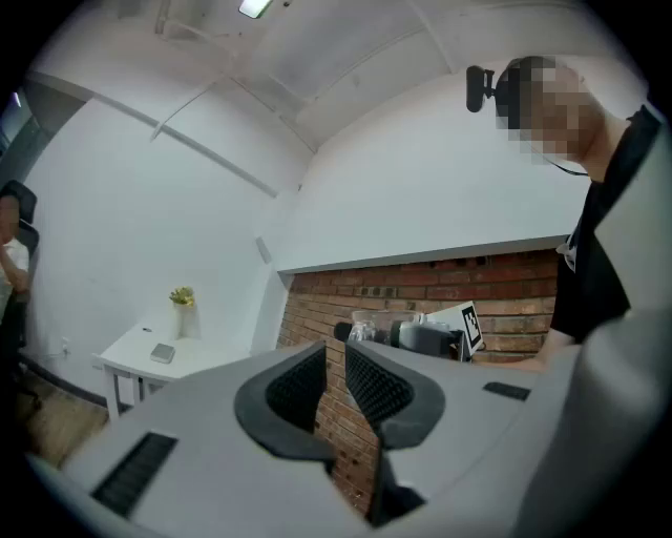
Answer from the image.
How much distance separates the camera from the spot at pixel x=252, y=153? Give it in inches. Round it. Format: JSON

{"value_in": 47}

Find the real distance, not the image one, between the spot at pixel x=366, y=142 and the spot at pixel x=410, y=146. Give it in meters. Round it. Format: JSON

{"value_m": 0.48}

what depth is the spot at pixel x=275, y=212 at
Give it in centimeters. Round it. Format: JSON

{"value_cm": 126}

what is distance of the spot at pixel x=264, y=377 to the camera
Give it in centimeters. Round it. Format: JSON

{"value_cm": 6}

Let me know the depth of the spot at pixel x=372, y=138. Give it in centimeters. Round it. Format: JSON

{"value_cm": 105}

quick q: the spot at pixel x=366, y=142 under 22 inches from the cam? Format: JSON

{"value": false}

